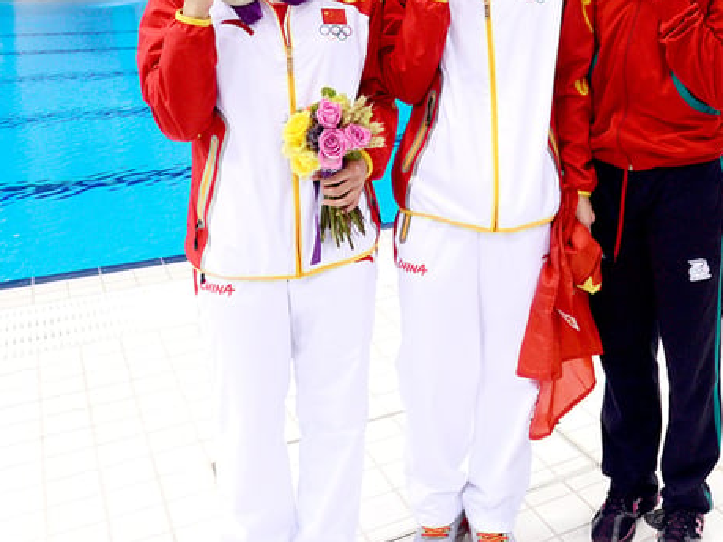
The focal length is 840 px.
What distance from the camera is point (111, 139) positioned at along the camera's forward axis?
6.55m

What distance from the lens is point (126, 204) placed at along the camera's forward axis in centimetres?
513

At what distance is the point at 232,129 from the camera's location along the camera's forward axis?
1.51 metres

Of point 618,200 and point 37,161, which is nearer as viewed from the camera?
point 618,200

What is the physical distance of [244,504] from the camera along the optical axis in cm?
166

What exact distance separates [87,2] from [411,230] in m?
15.5

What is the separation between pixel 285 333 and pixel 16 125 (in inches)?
239

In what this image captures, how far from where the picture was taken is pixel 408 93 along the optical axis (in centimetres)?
161

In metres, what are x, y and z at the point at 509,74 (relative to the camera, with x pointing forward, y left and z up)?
(1.59, -0.29, 0.38)

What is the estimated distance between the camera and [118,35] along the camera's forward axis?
454 inches

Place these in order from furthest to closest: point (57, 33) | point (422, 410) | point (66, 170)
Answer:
point (57, 33) > point (66, 170) > point (422, 410)

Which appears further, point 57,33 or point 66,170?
point 57,33

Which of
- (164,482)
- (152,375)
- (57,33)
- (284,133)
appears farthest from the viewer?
(57,33)

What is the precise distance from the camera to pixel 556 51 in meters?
1.62

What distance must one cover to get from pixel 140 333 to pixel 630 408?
1786mm

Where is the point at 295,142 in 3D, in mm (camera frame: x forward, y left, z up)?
(1438, 112, 222)

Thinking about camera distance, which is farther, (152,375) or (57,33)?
(57,33)

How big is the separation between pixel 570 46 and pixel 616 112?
6.4 inches

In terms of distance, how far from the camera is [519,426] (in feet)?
5.81

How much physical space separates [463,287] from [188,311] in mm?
1725

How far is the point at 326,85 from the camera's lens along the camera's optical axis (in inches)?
59.4

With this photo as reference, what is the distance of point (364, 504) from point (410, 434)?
388 mm

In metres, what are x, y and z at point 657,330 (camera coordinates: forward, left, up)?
(1.82, -0.66, -0.13)
